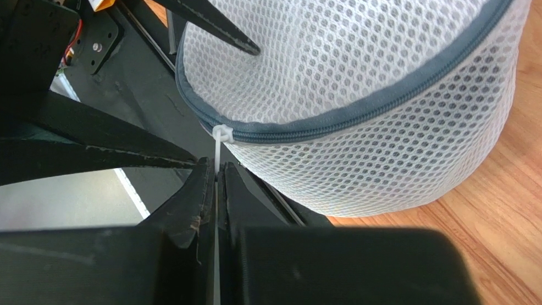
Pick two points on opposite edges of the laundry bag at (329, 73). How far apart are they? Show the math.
Real span ≈ 14.2 cm
Endpoints: (176, 73), (515, 73)
Span in pixels = 515 - 176 = 339 px
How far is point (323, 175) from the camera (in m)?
0.161
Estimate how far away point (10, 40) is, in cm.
11.7
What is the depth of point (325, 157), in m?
0.152
